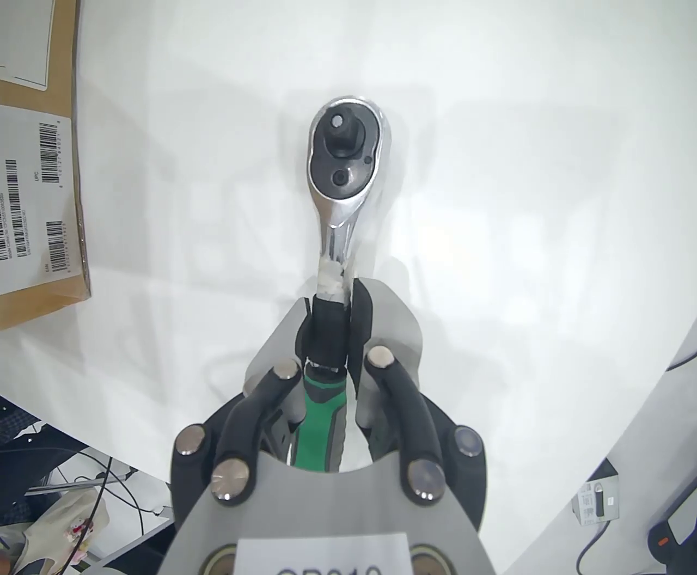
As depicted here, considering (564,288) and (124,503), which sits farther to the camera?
(124,503)

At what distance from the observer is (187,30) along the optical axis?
121mm

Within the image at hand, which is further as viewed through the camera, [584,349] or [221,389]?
[221,389]

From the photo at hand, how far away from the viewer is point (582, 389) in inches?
5.24

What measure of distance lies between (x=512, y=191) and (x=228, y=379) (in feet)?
0.662

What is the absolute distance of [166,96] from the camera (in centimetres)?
13.3

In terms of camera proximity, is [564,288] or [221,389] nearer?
[564,288]

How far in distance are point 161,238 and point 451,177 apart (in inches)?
6.63

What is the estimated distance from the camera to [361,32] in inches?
4.20

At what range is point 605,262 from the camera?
0.113m

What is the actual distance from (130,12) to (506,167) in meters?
0.207

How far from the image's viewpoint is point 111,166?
0.502ft

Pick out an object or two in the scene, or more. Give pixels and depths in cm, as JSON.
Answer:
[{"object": "ratchet wrench", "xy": [341, 159], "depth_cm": 9.5}]

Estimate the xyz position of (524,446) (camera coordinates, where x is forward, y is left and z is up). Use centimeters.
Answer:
(15.1, -10.9, -9.8)

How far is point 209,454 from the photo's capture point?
66 mm

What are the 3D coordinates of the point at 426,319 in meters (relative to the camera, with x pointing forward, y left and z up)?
(0.140, -0.045, -0.021)

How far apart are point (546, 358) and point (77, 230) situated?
30.0cm

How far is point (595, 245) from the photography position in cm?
11.2
